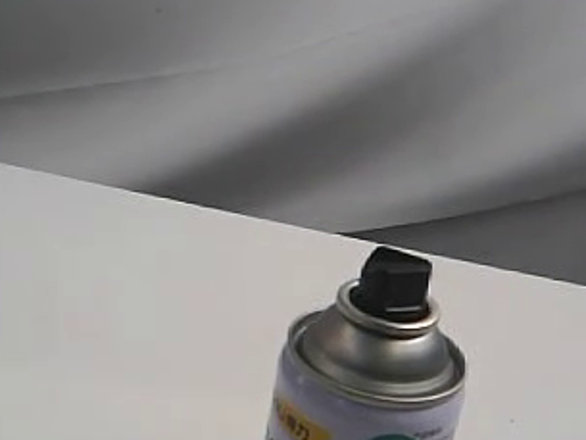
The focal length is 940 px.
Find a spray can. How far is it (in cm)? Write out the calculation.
Pixel: (371, 417)
Edge pixels: (279, 362), (461, 413)
Span in the image = √((461 - 279)² + (413 - 362)²) = 189 px
Physical span ≈ 5.7 cm
Distance = focal length · physical span / span in the image = 940 · 5.7 / 189 = 28.3 cm
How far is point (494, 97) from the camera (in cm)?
92.7
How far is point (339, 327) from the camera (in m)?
0.284
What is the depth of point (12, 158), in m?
1.014
